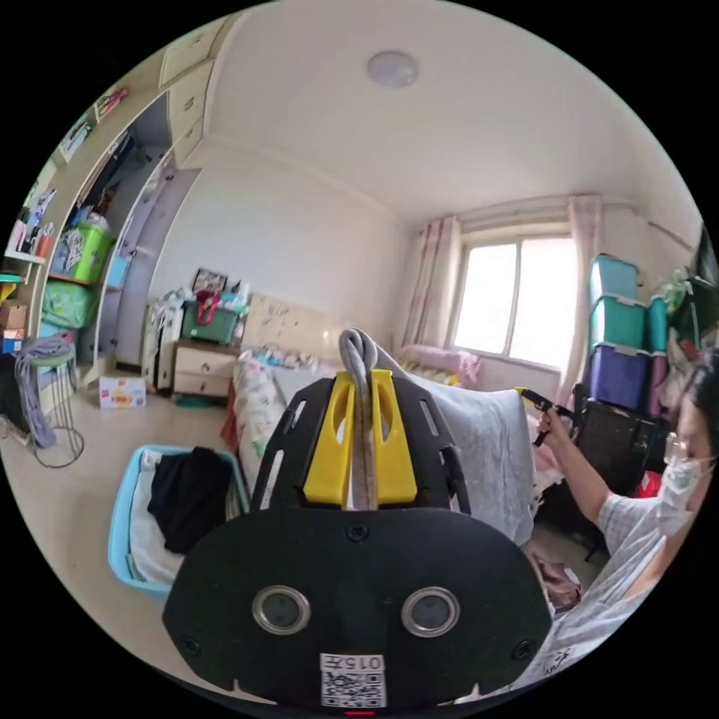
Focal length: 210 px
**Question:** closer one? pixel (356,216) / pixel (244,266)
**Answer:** pixel (244,266)

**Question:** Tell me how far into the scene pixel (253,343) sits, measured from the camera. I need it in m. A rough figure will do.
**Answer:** 3.3 meters

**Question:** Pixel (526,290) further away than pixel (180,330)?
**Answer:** yes

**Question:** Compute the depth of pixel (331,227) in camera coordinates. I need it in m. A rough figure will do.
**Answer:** 3.8 meters

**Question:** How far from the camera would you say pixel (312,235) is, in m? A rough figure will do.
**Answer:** 3.6 meters

